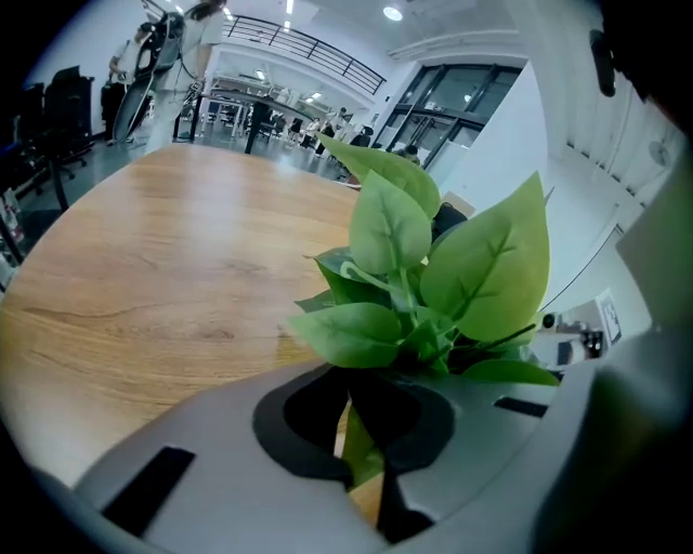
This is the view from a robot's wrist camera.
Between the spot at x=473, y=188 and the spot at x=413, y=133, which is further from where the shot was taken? spot at x=413, y=133
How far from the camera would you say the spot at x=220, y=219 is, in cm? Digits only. 25.3
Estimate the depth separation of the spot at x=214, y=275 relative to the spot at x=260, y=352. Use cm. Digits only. 3.0
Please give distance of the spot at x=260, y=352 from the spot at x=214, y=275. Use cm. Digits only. 12.3
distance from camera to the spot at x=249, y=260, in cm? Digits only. 23.0
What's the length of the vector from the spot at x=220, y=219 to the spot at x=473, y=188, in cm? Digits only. 322.3
